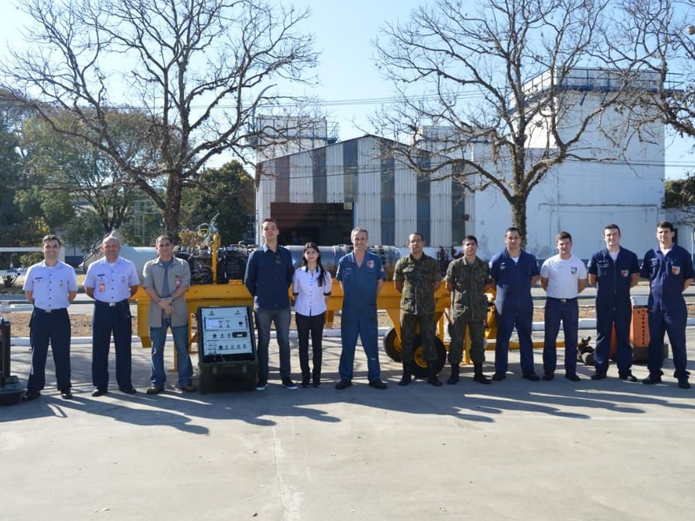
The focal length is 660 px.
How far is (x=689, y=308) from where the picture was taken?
15.9m

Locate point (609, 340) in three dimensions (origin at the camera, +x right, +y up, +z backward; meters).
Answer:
(3.27, -1.01, -8.30)

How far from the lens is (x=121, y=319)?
7.60 metres

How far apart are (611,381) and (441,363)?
2.09 meters

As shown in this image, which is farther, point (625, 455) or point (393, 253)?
point (393, 253)

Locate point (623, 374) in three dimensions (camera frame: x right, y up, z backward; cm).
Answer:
(344, -142, -827)

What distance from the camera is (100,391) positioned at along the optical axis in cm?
755

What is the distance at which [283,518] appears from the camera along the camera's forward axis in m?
4.16

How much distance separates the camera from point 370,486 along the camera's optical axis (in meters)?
4.68

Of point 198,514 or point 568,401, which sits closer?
point 198,514

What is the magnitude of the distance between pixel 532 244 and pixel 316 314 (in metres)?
31.3

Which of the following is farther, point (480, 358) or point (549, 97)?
point (549, 97)

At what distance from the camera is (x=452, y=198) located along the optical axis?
3600 centimetres

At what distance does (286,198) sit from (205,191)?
62.9 feet

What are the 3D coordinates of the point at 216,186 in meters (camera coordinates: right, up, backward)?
(-3.52, 1.99, -17.86)

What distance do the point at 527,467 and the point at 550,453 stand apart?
0.42m

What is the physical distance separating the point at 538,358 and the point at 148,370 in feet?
18.8

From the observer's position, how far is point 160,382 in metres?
7.67

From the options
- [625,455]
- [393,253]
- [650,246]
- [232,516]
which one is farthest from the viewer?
[650,246]

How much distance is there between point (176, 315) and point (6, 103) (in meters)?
9.04

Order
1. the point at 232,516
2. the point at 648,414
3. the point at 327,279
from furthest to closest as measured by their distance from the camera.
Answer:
the point at 327,279 → the point at 648,414 → the point at 232,516

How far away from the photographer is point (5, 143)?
108ft

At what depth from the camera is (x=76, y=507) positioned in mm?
4358
